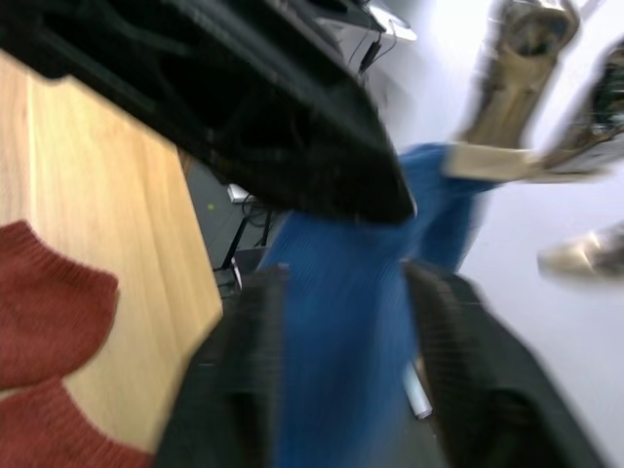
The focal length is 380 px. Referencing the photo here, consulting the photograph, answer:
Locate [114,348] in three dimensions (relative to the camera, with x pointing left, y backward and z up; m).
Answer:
(0.109, -0.206, -0.064)

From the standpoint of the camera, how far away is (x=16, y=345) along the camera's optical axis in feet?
0.603

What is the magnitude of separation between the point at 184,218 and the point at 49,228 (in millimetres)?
85

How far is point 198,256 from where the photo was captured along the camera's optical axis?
0.871 ft

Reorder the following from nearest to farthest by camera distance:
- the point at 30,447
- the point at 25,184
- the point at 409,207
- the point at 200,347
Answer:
the point at 200,347, the point at 409,207, the point at 30,447, the point at 25,184

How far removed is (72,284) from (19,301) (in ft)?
0.083

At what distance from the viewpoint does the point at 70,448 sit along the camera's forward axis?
16.7 centimetres

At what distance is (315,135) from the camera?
0.237 ft

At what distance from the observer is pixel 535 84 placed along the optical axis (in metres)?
0.108

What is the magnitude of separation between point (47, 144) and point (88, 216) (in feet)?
0.240

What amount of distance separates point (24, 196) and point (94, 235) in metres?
0.050

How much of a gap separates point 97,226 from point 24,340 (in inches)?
3.29

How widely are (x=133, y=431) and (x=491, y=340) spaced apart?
0.618 ft

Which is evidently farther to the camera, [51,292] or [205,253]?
[205,253]

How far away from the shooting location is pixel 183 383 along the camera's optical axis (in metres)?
0.065

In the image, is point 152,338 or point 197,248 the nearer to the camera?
point 152,338

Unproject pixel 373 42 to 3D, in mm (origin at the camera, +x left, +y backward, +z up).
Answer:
(-157, -967, 489)

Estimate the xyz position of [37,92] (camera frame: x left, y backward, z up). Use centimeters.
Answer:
(22.2, -29.9, 11.3)

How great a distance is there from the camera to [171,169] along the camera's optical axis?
1.005 ft

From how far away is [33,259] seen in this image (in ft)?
0.679

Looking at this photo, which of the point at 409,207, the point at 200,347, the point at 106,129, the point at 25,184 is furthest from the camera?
the point at 106,129

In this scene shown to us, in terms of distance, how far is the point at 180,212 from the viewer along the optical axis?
0.929 ft

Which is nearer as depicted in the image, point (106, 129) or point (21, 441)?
point (21, 441)
